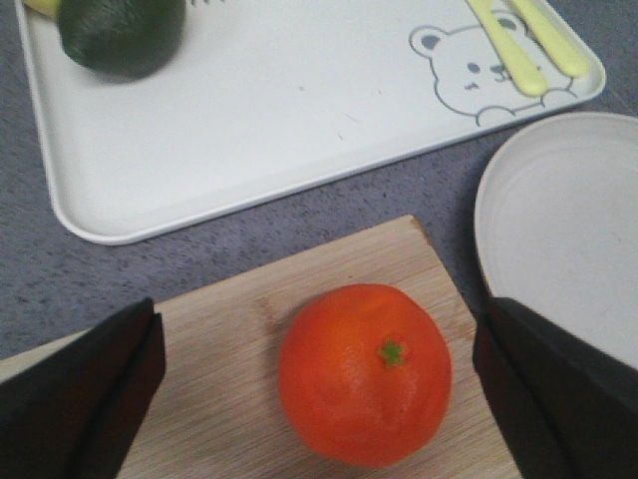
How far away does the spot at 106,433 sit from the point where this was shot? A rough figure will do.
Around 8 cm.
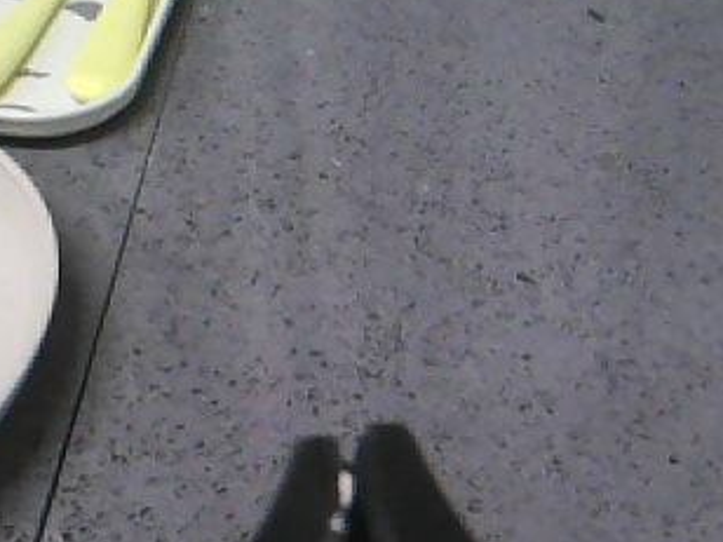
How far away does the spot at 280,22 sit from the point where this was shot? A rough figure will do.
Around 46 cm.
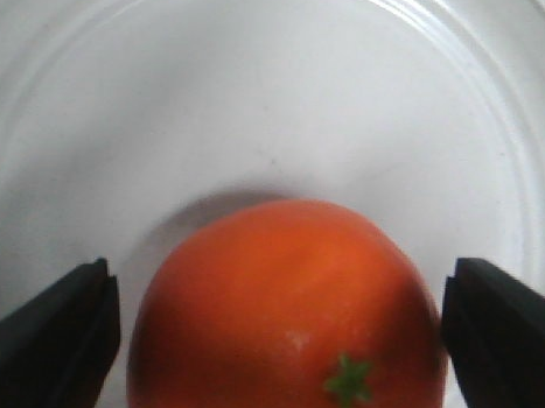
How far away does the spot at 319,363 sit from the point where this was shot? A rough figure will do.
Around 10 cm.
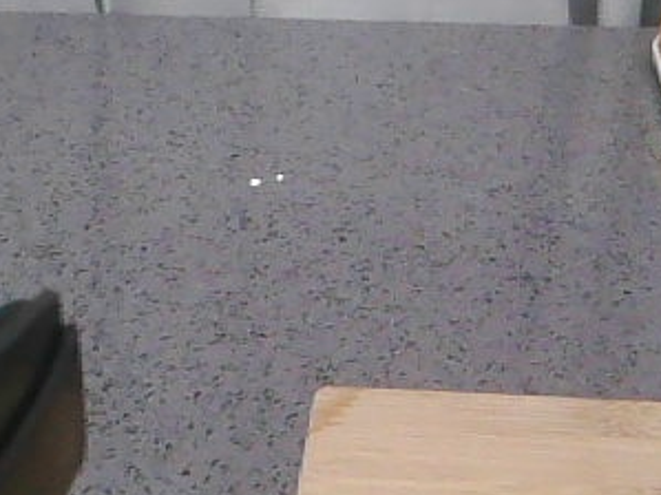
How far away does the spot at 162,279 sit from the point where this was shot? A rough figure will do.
Around 44 cm.
